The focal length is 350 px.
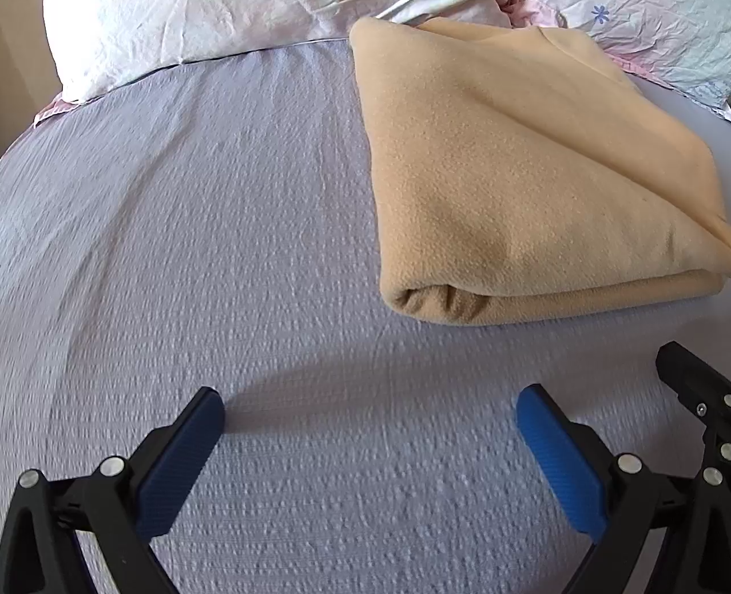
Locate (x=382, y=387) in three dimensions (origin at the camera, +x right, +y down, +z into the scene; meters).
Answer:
(0.006, 0.029, 0.112)

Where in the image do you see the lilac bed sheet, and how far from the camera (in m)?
[203, 265], 0.135 m

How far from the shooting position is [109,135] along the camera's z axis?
19.3 centimetres

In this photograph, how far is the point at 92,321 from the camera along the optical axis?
120 millimetres

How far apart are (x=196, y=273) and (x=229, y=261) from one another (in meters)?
0.01

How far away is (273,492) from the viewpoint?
93 millimetres

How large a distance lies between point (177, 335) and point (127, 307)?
3.1cm

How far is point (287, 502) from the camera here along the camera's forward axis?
92mm

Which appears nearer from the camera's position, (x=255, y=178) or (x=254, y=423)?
(x=254, y=423)

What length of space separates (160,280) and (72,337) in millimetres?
51

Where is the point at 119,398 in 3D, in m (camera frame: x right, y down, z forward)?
(-0.092, 0.037, 0.105)

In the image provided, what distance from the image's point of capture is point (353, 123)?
184 millimetres

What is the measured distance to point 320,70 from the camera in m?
0.22

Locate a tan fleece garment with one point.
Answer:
[535, 173]

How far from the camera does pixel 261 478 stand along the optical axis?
95mm

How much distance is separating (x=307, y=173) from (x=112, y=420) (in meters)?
0.14

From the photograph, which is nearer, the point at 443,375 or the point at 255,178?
the point at 443,375

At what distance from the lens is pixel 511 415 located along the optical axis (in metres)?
0.11

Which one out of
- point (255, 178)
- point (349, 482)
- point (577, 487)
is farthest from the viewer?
point (255, 178)
